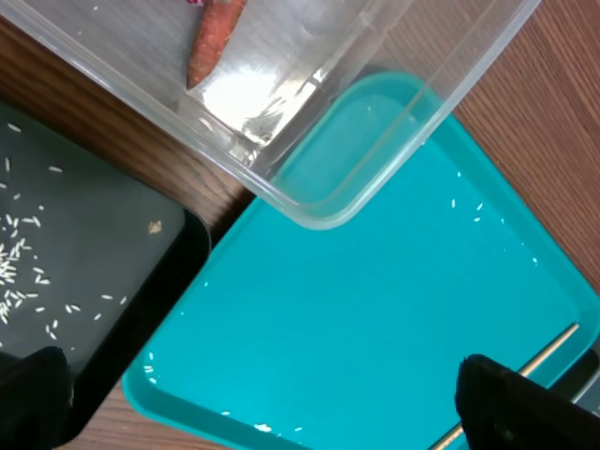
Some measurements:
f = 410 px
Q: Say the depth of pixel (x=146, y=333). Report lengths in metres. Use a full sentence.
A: In this image, the depth of pixel (x=146, y=333) is roughly 0.258 m.
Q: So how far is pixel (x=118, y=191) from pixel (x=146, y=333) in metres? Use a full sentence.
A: The segment joining pixel (x=118, y=191) and pixel (x=146, y=333) has a length of 0.094 m.
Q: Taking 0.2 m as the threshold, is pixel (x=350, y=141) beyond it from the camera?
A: yes
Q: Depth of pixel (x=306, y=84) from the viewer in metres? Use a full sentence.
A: From the lens, pixel (x=306, y=84) is about 0.250 m away.
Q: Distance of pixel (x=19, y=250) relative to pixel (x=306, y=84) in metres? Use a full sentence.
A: In the real scene, pixel (x=306, y=84) and pixel (x=19, y=250) are separated by 0.199 m, point to point.
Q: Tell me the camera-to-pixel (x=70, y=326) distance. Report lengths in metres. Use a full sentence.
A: The estimated depth of pixel (x=70, y=326) from the camera is 0.255 m.
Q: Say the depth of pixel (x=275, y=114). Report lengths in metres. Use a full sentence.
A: The distance from the camera to pixel (x=275, y=114) is 0.250 m.
